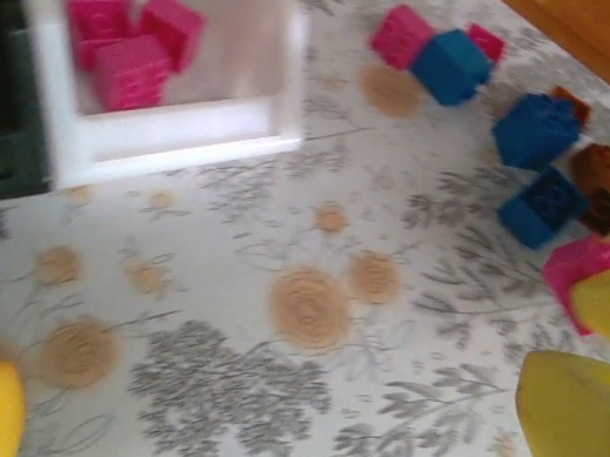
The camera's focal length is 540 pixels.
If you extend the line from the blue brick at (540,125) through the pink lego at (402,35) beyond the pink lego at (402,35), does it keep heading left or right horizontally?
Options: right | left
left
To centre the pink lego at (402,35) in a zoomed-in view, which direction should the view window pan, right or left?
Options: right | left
right
